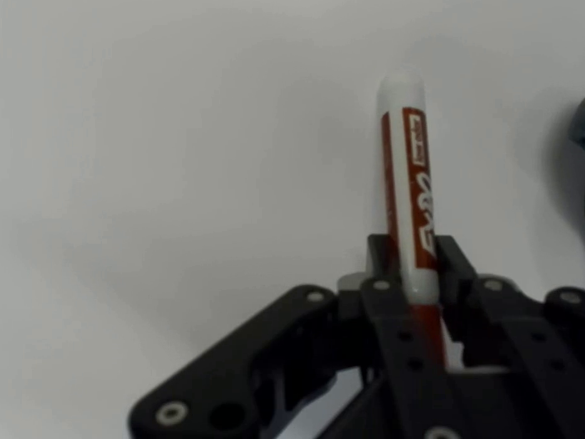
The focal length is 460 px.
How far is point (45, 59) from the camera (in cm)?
17.8
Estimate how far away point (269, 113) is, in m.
0.194
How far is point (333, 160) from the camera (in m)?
0.203
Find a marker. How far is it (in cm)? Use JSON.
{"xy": [401, 92], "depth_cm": 18.1}
